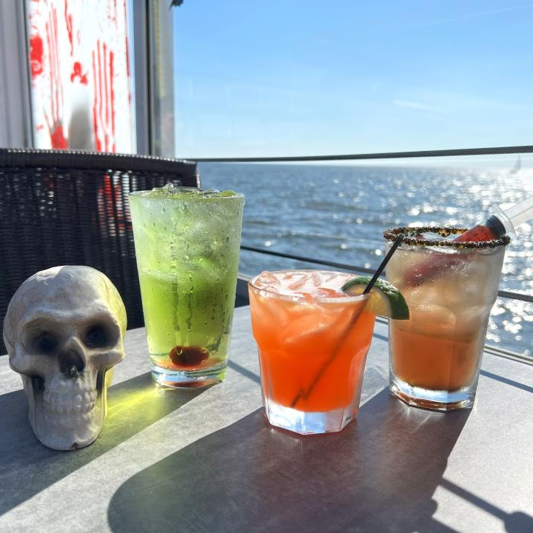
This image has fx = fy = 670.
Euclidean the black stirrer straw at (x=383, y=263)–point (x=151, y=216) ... 0.171 metres
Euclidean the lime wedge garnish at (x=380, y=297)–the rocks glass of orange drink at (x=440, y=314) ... 0.057 metres
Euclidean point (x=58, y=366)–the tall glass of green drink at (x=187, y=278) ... 0.118 metres
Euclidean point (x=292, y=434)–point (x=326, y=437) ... 0.021 metres
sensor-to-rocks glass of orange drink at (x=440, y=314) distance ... 0.463 metres
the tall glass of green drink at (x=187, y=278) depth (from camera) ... 0.495 metres
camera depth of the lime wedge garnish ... 0.433 metres
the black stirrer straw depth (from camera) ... 0.451 metres
